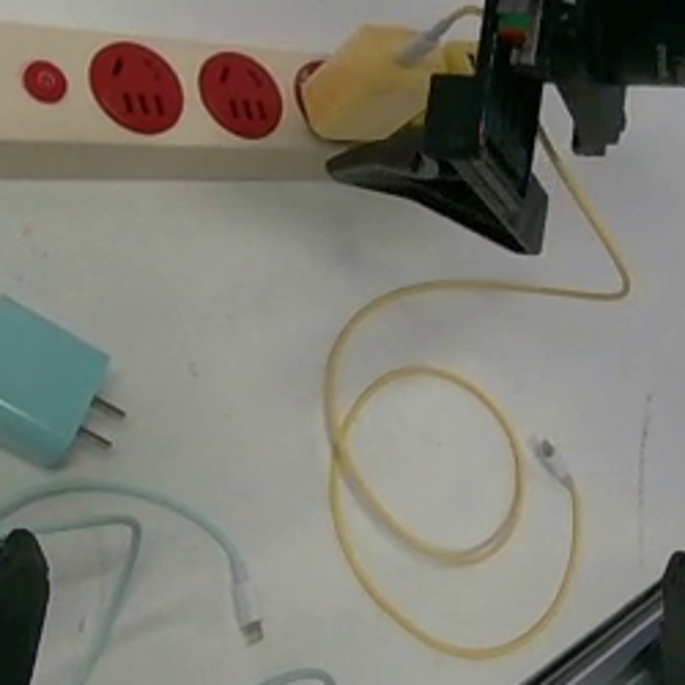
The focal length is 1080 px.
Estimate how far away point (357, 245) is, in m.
0.48
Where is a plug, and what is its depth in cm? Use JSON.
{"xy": [28, 382], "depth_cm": 35.0}
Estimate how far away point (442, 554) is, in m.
0.47
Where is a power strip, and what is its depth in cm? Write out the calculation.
Position in the image: (53, 105)
Edges: (134, 179), (136, 36)
Span in pixels = sqrt((136 - 134)^2 + (179 - 36)^2) = 143 px
True span: about 5.2 cm
Depth = focal length * true span / span in pixels = 1080 * 5.2 / 143 = 39.3 cm
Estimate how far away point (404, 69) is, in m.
0.41
